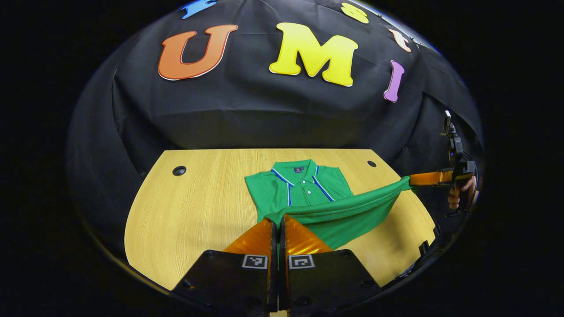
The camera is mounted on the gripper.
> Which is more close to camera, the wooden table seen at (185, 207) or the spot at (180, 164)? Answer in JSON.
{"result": "wooden table seen at (185, 207)"}
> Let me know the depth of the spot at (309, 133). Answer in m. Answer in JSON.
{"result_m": 0.586}
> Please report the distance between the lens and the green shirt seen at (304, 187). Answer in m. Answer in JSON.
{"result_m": 0.419}
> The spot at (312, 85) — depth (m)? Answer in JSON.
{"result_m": 0.442}
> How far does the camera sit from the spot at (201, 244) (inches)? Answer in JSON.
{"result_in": 8.6}
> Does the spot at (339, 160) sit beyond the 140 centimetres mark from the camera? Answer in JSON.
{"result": false}
